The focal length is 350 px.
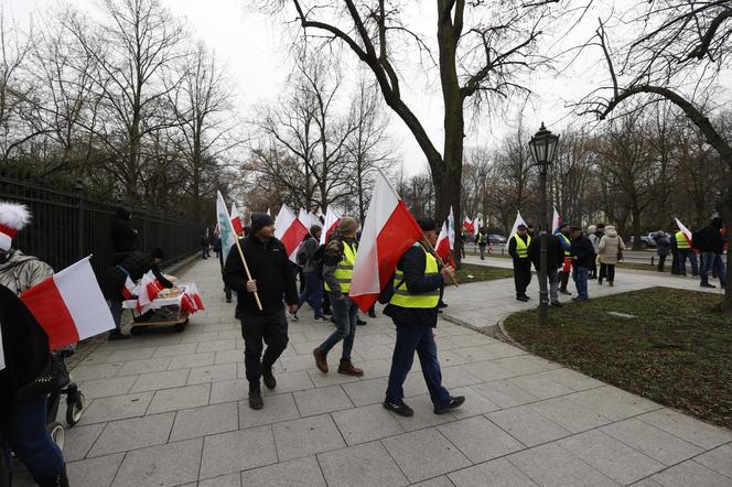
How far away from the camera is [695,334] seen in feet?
19.3

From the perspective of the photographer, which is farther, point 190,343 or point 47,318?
point 190,343

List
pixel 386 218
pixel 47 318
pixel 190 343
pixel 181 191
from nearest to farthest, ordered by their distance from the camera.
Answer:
pixel 47 318, pixel 386 218, pixel 190 343, pixel 181 191

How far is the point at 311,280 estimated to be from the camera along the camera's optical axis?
292 inches

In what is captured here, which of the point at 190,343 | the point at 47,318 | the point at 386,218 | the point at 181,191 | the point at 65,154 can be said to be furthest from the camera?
the point at 181,191

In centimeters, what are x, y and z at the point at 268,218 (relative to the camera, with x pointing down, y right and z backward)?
(-26, -101, -366)

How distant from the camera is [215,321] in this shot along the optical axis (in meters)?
7.25

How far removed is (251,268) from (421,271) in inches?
67.5

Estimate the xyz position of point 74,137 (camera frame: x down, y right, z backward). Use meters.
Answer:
(-4.17, -11.43, -13.88)

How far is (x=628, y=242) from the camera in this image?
129ft

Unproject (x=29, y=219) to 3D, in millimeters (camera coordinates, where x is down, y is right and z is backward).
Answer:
(-168, -2389, -2512)

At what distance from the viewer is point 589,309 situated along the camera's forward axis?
804 cm

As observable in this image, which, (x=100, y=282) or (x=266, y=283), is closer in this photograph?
(x=266, y=283)

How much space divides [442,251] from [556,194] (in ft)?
114

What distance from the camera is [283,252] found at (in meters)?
3.86

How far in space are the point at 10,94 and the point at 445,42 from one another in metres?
14.1

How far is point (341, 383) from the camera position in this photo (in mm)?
4191

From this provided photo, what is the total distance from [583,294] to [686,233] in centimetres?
596

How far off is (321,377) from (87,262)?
2.75m

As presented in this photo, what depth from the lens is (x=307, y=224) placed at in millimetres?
11891

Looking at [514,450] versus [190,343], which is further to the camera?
[190,343]

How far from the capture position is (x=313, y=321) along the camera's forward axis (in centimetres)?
731

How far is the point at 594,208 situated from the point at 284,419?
156 feet
